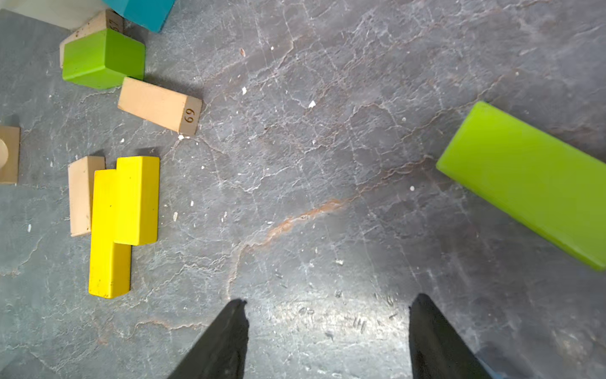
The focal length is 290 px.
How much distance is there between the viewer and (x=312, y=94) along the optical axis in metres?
0.166

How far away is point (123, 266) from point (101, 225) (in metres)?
0.034

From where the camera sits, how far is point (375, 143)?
0.148 metres

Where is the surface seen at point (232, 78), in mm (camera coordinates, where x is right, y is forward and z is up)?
(-48, 195, 72)

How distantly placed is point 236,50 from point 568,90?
0.186m

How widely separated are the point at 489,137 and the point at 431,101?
42 mm

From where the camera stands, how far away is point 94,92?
276 mm

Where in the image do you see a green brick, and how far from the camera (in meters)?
[546,185], 0.091 meters

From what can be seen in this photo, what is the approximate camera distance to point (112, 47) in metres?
0.219

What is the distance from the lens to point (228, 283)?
7.80 inches

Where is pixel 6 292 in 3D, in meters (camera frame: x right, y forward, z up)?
(-0.322, 0.352, -0.102)

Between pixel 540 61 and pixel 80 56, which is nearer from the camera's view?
pixel 540 61

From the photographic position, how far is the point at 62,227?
0.983 feet

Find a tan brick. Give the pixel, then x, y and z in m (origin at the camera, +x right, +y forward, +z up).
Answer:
[80,197], at (-0.185, 0.257, -0.004)

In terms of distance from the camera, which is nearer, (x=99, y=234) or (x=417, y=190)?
(x=417, y=190)

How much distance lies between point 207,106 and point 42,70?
25.8 centimetres

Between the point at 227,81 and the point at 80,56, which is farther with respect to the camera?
the point at 80,56

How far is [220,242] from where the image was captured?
20.1cm

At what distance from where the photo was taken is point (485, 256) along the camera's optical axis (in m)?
0.126
